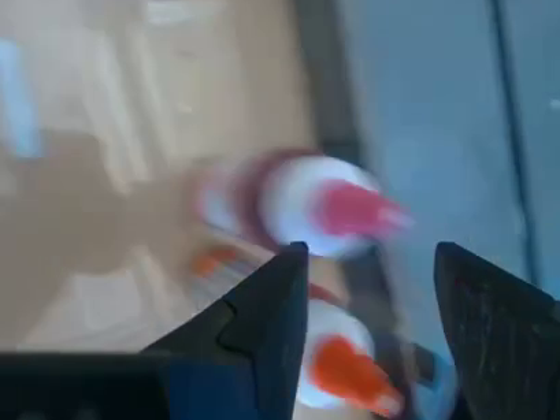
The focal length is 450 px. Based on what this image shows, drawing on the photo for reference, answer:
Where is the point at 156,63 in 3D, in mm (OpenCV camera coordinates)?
(-51, -62, 192)

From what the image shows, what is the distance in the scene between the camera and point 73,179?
183 mm

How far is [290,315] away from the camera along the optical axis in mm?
85

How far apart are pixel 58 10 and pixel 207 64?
0.059m

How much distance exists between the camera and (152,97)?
193 mm

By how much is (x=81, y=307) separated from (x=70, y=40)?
4.14 inches

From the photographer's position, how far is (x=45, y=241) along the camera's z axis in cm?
18.2

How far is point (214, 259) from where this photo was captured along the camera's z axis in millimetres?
206

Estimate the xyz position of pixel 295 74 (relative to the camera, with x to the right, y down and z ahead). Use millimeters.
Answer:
(8, -66, 218)

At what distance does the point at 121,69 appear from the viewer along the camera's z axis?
186mm

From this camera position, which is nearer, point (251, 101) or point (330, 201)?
point (330, 201)

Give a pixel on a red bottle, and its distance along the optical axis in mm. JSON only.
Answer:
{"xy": [297, 205], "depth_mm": 146}

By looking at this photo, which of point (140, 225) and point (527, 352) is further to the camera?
point (140, 225)

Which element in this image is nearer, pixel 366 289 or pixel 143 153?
pixel 143 153

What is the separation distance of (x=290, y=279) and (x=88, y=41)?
14.6 cm

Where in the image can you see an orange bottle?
(344, 365)

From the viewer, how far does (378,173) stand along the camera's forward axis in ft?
0.788

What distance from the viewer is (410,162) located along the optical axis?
0.824 ft
